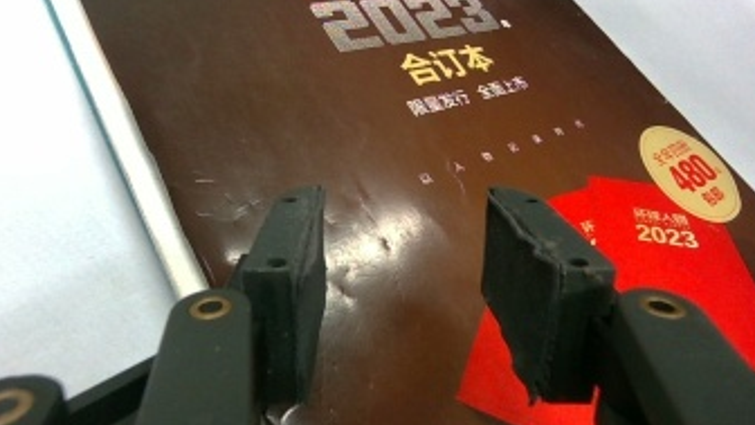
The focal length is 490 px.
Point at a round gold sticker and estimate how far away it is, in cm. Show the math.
Location: (688, 172)
Opposite edges: (647, 130), (734, 217)
Size in the image = sqrt((734 - 647)^2 + (217 - 130)^2) = 123 px
Actual size ≈ 4.4 cm
Distance = focal length * actual size / size in the image = 490 * 4.4 / 123 = 17.5 cm
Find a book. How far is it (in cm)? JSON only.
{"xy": [365, 59], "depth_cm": 15.9}
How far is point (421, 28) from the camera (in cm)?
17.9
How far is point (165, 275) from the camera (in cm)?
10.5
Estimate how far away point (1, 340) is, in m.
0.088
